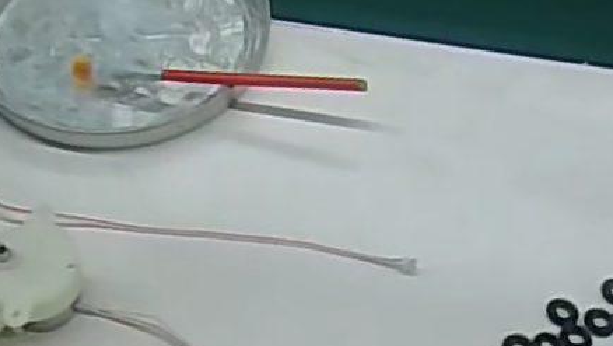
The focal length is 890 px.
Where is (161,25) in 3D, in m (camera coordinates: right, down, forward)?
(-0.065, -0.066, 0.400)

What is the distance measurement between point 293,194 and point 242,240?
1.11 inches

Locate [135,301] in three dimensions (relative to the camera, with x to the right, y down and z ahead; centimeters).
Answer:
(-5.9, 4.4, 30.6)

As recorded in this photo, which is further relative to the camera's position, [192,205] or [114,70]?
[114,70]

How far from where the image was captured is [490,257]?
324mm

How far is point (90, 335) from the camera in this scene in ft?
0.991

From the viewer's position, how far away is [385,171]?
13.55 inches

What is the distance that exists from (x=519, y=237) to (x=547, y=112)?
60mm

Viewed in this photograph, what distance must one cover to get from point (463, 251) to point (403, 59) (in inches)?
3.76

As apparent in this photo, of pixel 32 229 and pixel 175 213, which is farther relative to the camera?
pixel 175 213

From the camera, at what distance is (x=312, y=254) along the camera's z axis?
0.326 metres

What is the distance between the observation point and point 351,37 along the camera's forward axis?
0.399 meters

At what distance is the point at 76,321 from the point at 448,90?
0.565 feet

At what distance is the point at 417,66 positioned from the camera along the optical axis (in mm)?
377

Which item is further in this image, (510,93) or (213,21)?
(213,21)

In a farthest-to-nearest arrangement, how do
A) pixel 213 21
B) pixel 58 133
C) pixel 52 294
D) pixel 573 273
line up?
1. pixel 213 21
2. pixel 58 133
3. pixel 573 273
4. pixel 52 294

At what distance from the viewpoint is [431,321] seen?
31.1 centimetres

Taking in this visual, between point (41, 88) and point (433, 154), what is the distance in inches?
6.51

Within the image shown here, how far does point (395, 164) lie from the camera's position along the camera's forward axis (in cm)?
34.5

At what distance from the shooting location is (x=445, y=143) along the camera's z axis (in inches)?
13.75

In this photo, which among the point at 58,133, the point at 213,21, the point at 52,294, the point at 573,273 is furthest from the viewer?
the point at 213,21

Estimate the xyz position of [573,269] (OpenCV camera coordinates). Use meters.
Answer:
(0.094, 0.034, 0.325)
